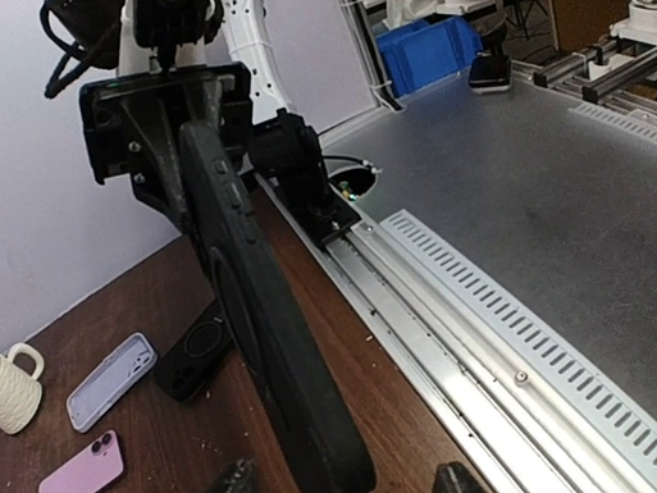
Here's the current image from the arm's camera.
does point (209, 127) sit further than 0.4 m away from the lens No
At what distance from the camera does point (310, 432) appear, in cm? 10.9 cm or so.
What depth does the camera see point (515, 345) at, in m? Roughly 0.345 m from the viewpoint.
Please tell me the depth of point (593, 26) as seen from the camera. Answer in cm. Approximately 215.7 cm.
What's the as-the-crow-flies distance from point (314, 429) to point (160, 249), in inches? 26.8 in
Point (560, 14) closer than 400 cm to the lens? Yes
